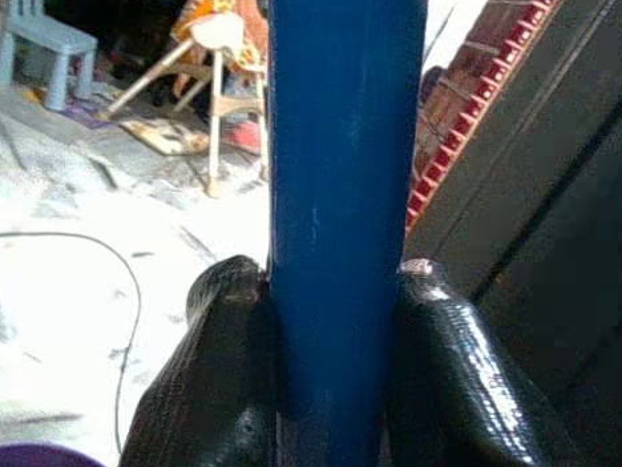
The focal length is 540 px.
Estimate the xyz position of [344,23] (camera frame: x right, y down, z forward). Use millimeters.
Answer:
(4, -25, 66)

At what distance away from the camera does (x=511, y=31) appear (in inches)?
21.97

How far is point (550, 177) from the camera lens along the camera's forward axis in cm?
60.3

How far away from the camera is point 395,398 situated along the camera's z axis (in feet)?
0.266

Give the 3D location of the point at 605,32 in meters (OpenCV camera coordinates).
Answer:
(0.282, -0.193, 0.545)

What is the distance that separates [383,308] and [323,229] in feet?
0.051

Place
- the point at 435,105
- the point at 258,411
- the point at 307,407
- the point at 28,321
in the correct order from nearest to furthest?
1. the point at 258,411
2. the point at 307,407
3. the point at 435,105
4. the point at 28,321

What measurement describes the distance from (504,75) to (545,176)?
0.390ft

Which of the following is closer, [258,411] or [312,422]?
[258,411]

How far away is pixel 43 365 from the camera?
3.633 feet

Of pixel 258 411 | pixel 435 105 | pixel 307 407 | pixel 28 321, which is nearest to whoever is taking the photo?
pixel 258 411

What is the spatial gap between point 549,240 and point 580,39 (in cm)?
20.3

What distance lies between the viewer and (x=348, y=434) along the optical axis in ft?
0.285

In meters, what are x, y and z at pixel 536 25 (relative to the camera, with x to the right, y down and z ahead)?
(0.221, -0.204, 0.553)

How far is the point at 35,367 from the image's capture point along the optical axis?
1.095 metres

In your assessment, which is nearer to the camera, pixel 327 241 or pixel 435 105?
pixel 327 241

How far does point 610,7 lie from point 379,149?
579mm

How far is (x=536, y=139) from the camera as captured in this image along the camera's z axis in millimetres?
591

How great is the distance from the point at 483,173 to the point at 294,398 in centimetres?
57.0

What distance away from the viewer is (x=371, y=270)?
0.247ft

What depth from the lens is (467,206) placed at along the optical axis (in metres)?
0.629

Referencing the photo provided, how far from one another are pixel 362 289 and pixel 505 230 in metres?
0.596

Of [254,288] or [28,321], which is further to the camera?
[28,321]
